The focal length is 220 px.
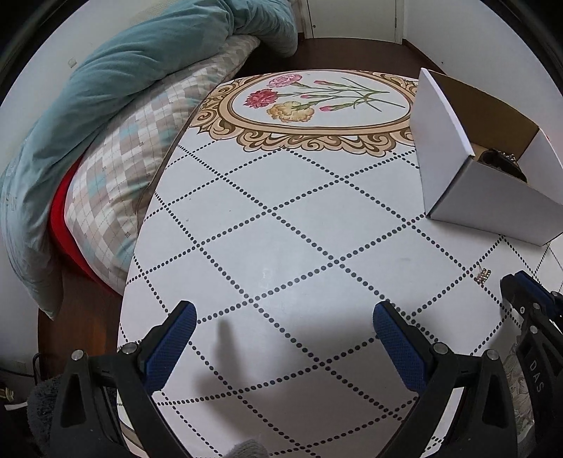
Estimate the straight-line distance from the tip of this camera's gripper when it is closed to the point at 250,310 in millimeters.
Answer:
26

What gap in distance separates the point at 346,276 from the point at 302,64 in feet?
4.933

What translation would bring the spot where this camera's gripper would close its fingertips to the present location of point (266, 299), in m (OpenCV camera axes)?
(-0.011, 0.005, 0.009)

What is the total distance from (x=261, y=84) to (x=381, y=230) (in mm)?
257

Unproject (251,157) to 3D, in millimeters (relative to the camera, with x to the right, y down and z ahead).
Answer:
(-30, -76, 189)

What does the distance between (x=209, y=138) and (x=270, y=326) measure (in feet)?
0.660

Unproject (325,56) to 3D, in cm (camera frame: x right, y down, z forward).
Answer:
(29.4, -127.7, 109.2)

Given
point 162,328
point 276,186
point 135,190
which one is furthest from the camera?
point 135,190

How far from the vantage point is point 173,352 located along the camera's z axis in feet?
0.258

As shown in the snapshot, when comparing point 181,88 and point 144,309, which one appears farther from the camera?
point 181,88

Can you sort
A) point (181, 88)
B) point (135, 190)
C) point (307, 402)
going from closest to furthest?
point (307, 402) < point (135, 190) < point (181, 88)

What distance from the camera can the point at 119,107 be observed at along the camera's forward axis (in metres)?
0.234

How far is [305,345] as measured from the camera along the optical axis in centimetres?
12.4

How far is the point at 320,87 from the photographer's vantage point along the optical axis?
0.221 m

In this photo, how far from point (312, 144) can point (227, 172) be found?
8.2 cm

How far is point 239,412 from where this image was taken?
11.1 cm

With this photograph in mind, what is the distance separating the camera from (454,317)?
10.9cm

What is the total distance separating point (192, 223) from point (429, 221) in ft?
0.632

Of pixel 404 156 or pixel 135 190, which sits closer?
pixel 404 156

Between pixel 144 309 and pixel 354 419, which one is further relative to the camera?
pixel 144 309

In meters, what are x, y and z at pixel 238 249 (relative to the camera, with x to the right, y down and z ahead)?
(-0.033, 0.008, 0.156)

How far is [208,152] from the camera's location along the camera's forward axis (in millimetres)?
205

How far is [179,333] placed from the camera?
8.8 centimetres

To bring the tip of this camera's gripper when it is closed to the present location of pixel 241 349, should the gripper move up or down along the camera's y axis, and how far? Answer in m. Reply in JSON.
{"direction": "down", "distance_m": 0.038}

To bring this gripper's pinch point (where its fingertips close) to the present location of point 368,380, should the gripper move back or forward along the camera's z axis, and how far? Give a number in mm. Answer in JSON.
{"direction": "back", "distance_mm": 23}

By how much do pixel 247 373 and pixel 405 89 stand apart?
35.3cm

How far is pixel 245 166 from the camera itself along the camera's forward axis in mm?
186
